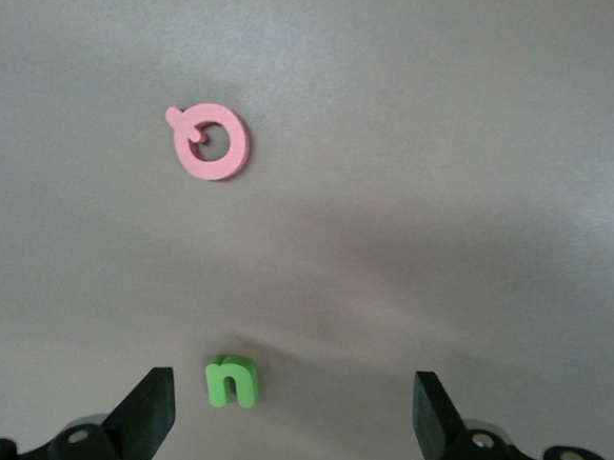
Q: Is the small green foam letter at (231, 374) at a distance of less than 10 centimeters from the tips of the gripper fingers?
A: yes
